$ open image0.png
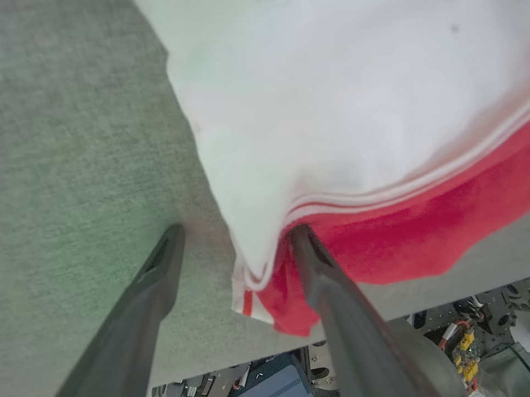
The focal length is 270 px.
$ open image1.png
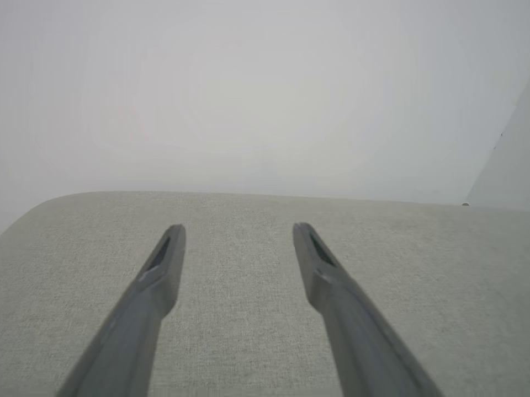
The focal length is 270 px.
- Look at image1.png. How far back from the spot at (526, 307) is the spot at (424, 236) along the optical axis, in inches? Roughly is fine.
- around 4 in
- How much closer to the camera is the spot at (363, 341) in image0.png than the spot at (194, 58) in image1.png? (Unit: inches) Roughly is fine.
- 17 in
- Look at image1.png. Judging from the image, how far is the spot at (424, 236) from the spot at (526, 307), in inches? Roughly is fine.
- around 5 in
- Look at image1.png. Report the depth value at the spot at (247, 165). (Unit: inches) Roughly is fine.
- around 25 in
